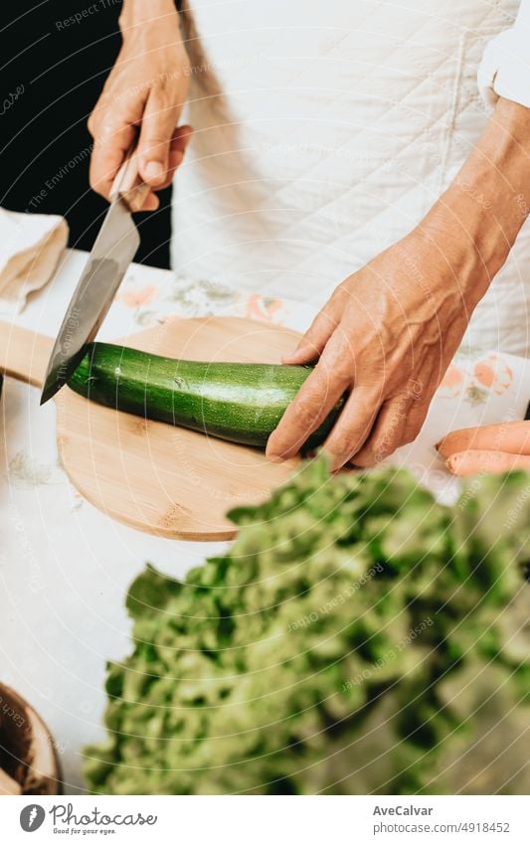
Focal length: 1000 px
> 2cm wide hole, the green zucchini at <195, 393> pass or not
(Y/N)
N
> What's the biggest dimension of the green zucchini at <195, 393>? [centimetres] Tell me briefly.
I'd guess 20.0cm.
